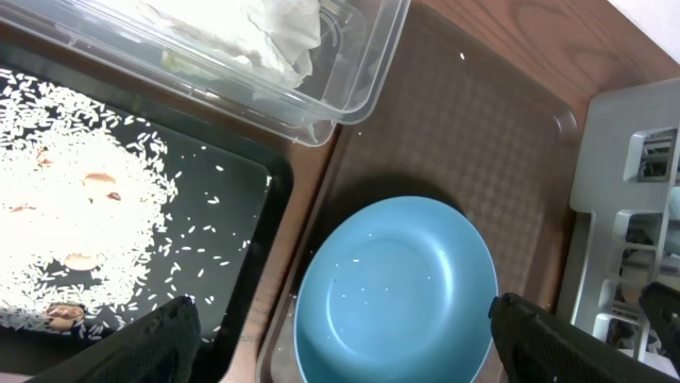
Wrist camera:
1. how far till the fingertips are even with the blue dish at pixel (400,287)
It's 19 cm.
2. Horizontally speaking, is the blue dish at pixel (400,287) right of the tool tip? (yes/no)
yes
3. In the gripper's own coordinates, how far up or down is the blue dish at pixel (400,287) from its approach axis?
You'd move 16 cm down.
